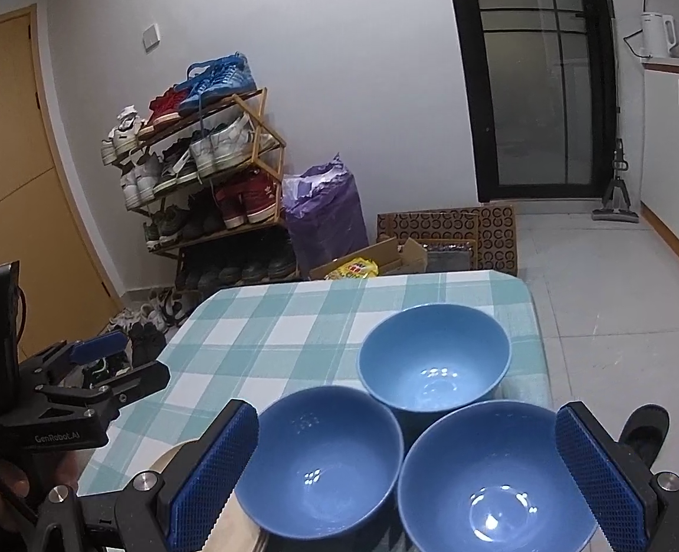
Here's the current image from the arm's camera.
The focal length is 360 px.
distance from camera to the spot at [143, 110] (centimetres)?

137.5

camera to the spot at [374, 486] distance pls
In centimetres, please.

32.0

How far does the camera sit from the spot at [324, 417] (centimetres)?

37.6

